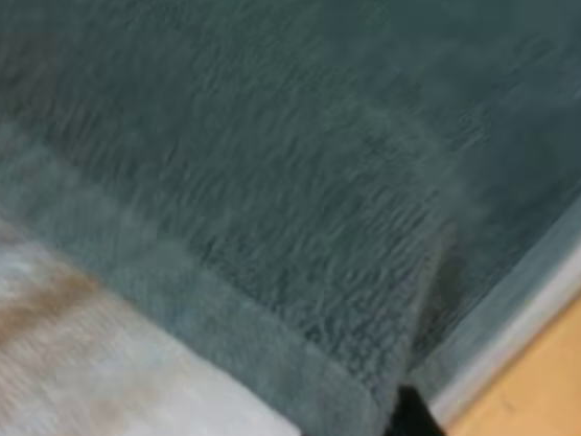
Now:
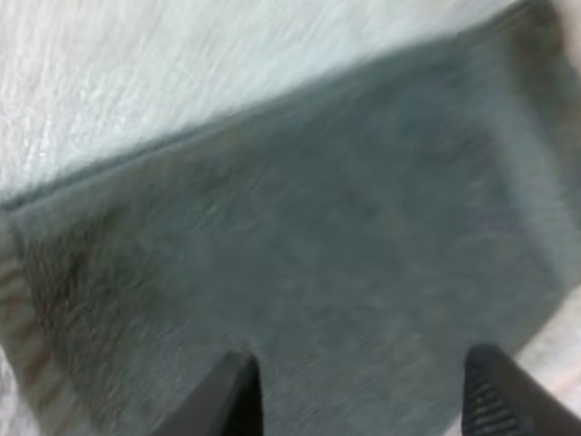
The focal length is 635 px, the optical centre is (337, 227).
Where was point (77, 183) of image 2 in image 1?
out of view
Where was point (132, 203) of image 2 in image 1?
out of view
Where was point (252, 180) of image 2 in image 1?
out of view
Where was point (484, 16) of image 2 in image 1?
out of view
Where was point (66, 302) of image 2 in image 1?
out of view
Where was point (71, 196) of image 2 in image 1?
out of view
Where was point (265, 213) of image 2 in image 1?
out of view
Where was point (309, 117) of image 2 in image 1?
out of view
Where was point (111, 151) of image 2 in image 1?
out of view
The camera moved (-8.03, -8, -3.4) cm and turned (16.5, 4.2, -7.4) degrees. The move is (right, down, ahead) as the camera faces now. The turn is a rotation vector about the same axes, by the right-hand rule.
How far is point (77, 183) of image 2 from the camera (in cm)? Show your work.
Same point in image 1: out of view, so can't triangulate
Depth by eye ≈ 18.9 cm
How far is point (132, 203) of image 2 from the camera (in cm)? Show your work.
Same point in image 1: out of view, so can't triangulate
Depth by eye ≈ 19.8 cm
